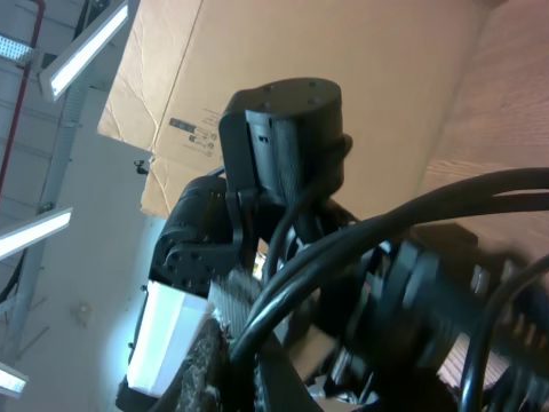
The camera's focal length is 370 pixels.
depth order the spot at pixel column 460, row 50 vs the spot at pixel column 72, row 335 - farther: The spot at pixel column 72, row 335.
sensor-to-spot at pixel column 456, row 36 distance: 0.91 m.
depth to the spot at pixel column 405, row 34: 0.90 m.
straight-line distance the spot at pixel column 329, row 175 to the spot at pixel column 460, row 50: 0.89 m.
